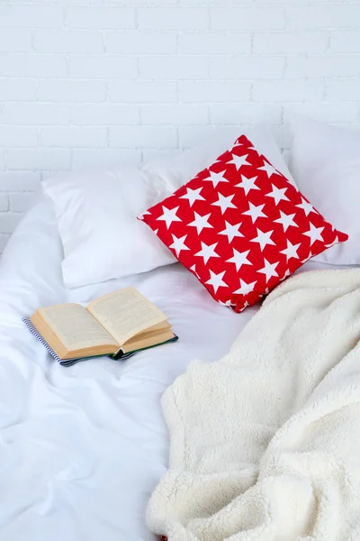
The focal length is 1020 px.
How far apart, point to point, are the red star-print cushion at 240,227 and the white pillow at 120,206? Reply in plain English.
It's about 1.1 feet.
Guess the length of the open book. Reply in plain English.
0.9 feet, roughly.
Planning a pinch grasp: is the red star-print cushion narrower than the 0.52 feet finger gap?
No.
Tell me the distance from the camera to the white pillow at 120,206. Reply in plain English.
I'd say 8.2 feet.
